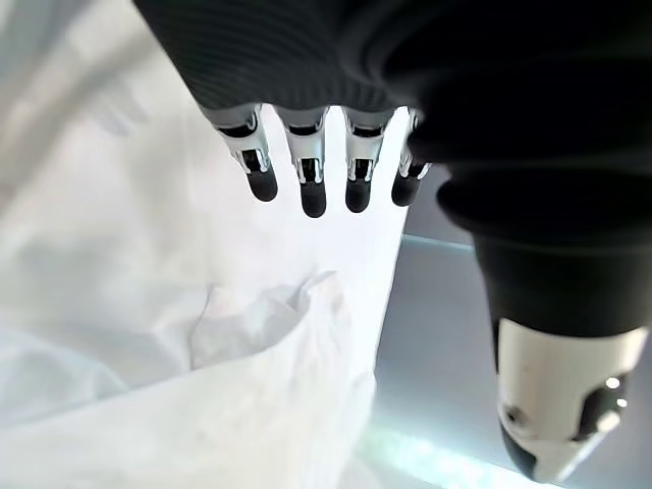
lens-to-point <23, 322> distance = 154 mm
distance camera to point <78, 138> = 146 mm
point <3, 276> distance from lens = 143 mm
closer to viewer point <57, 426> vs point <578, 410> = Point <578, 410>
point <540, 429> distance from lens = 74 mm
